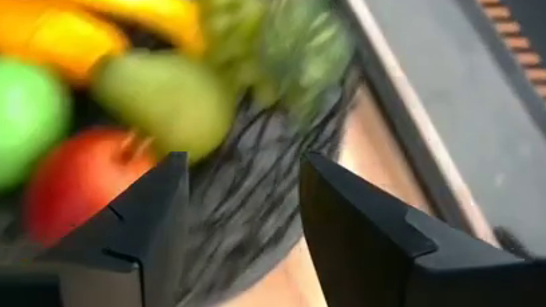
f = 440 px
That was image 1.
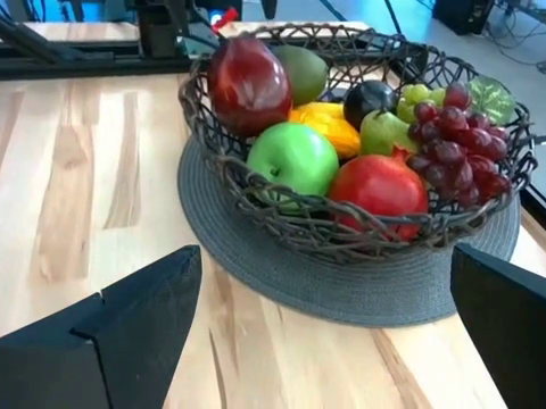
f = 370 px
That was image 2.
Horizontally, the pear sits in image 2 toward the right.
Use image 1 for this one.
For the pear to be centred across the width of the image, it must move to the right.
